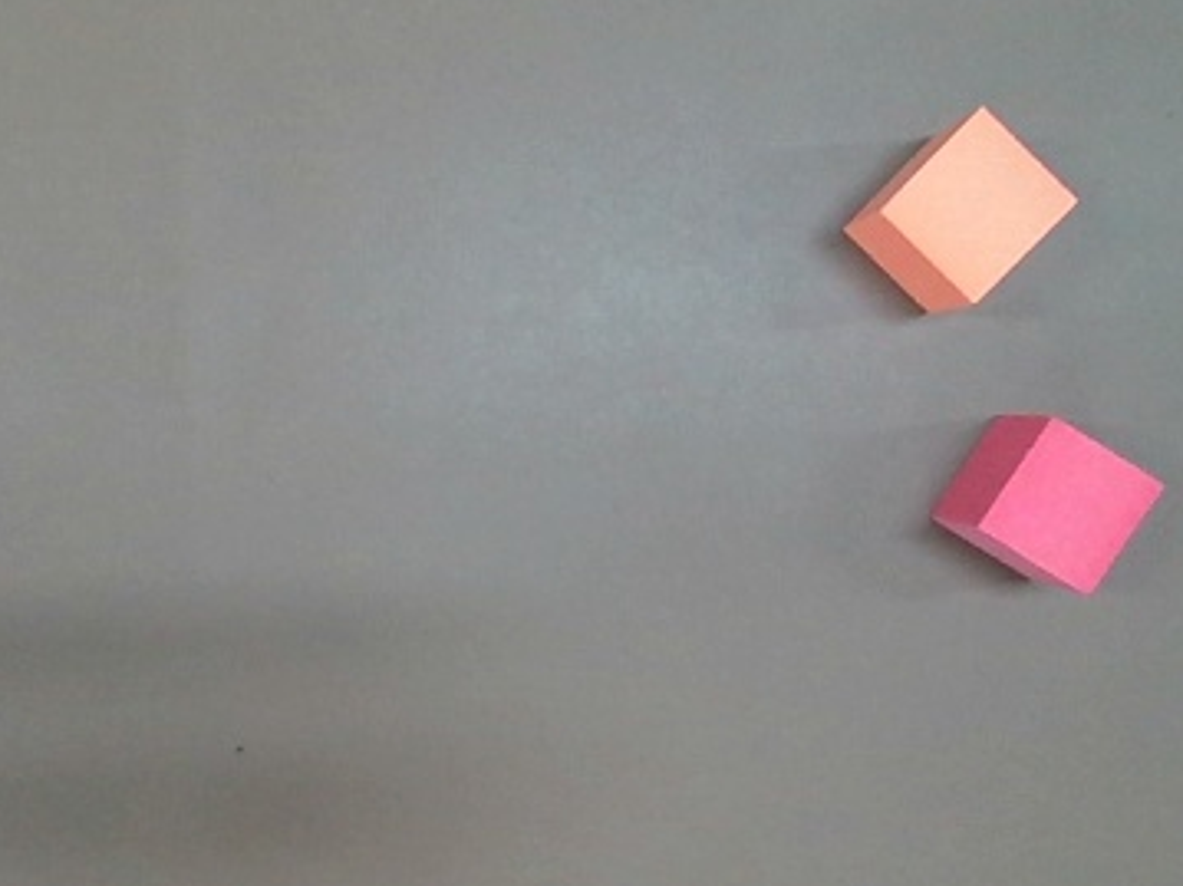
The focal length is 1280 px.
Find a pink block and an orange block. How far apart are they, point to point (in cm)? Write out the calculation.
Pink block: pixel (1042, 498), depth ≈ 56.9 cm
Orange block: pixel (970, 205), depth ≈ 55.1 cm
Difference across the image ≈ 13.3 cm
Depth difference = 56.9 - 55.1 = 1.8 cm
Distance = √(difference across the image² + depth difference²) = √(13.3² + 1.8²) = 13.4 cm
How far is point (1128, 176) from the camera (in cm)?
60.1
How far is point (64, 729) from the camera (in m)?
0.659
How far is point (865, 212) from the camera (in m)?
0.580
